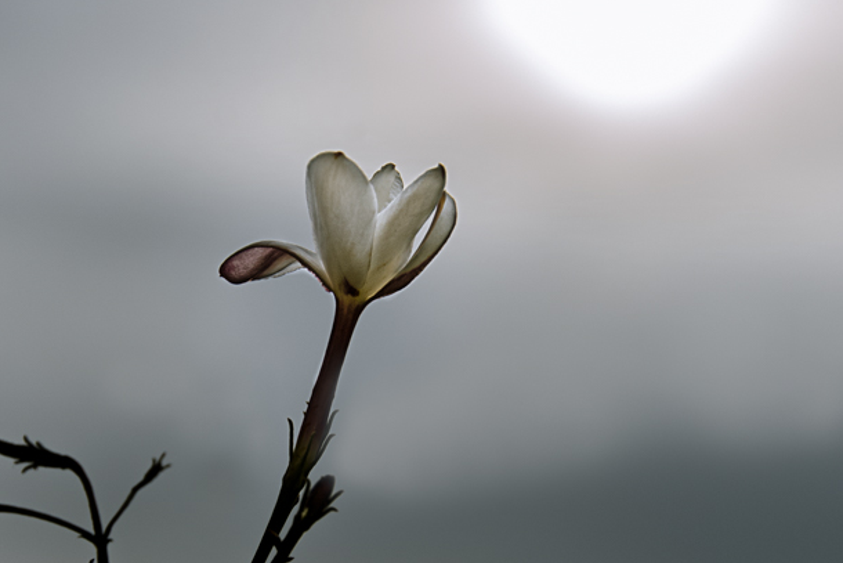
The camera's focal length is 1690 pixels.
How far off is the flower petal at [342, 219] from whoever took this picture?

It's about 7.5 inches away.

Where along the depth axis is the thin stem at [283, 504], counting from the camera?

It's roughly 6.9 inches from the lens.

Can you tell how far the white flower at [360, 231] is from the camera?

7.6 inches.

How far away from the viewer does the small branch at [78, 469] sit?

6.0 inches.

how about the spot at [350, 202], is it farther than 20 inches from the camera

No

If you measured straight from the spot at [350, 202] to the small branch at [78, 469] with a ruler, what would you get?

roughly 2.1 inches

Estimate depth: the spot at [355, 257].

It's roughly 7.6 inches from the lens.

